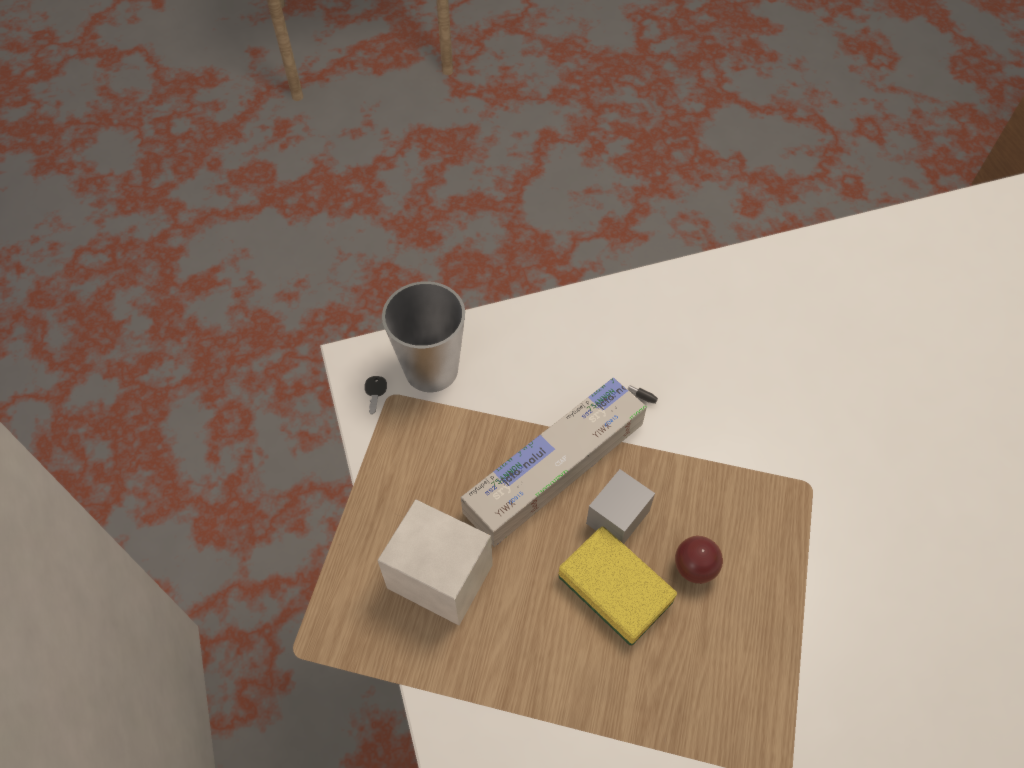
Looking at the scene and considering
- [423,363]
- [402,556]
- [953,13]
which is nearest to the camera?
[402,556]

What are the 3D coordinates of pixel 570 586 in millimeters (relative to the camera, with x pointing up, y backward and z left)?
(-185, -820, -53)

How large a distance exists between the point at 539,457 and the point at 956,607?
0.401 metres

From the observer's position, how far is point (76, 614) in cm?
100.5

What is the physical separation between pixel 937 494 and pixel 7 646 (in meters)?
0.887

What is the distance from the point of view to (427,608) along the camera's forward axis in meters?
0.812

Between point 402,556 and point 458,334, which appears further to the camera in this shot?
point 458,334

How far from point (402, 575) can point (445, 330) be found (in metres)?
0.278

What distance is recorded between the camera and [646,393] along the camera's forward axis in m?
0.926

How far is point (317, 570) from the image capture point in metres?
1.573

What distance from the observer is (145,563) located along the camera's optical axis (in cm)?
158.1

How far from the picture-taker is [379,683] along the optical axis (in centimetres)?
147.0

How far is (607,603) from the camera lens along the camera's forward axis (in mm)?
792

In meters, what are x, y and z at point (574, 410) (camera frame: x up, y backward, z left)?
(-0.026, -0.883, -0.061)

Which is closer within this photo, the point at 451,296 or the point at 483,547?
the point at 483,547

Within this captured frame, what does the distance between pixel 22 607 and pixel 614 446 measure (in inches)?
23.58

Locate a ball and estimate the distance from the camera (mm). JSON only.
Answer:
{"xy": [698, 559], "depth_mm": 796}

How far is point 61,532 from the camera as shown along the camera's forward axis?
40.30 inches
